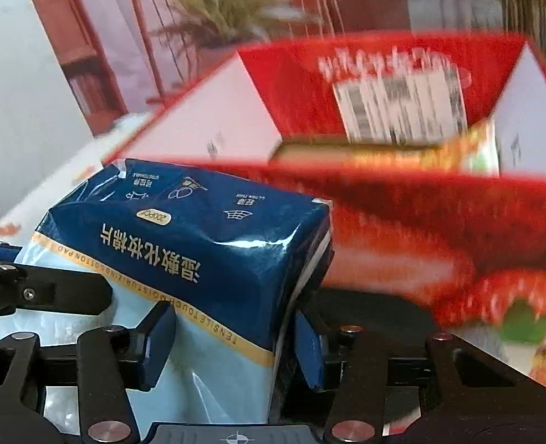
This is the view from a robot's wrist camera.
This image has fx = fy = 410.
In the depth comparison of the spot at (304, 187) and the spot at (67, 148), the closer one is the spot at (304, 187).
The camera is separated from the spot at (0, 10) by 90 cm.
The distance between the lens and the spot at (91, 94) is 96 cm.
